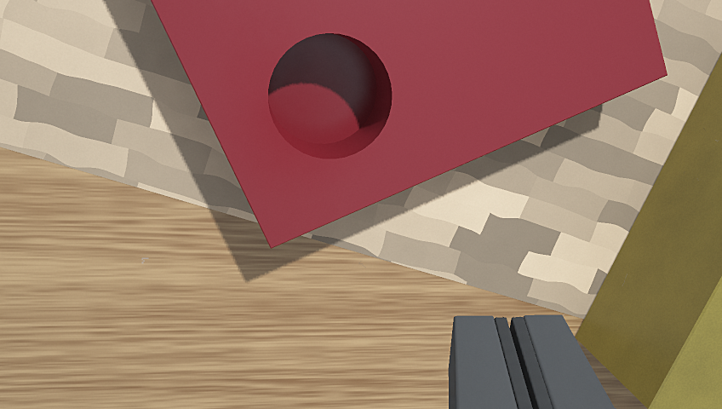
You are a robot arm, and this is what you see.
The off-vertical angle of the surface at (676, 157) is 0 degrees.
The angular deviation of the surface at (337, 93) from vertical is 90 degrees.
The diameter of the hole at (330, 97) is 1.9 in.
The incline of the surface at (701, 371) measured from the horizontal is 0 degrees.
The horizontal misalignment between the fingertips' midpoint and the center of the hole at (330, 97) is 0.8 in.
